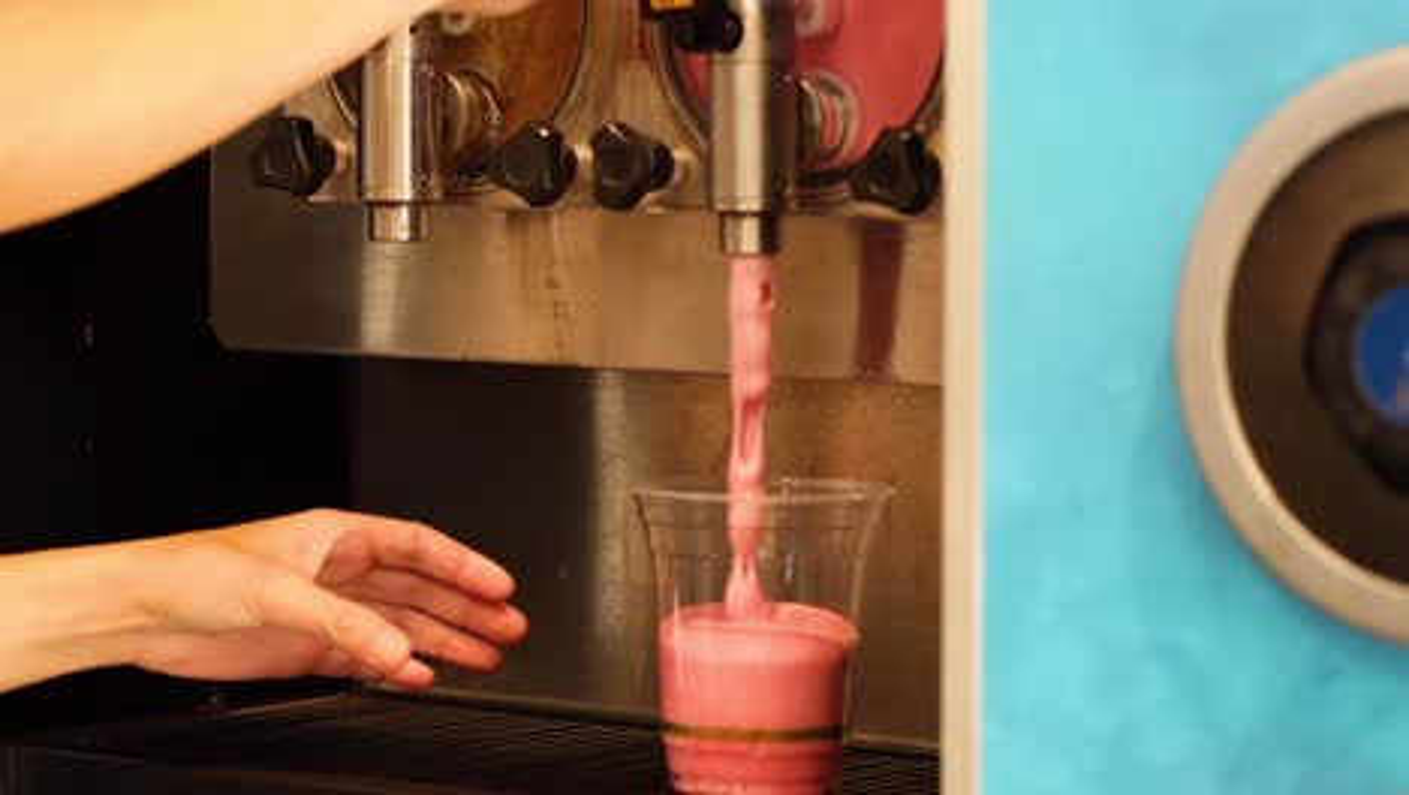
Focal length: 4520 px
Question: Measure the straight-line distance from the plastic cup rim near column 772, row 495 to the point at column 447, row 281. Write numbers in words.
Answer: One foot.

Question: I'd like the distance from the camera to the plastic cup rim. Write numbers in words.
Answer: Five feet.

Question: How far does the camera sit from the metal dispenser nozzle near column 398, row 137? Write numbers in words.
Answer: Six feet.

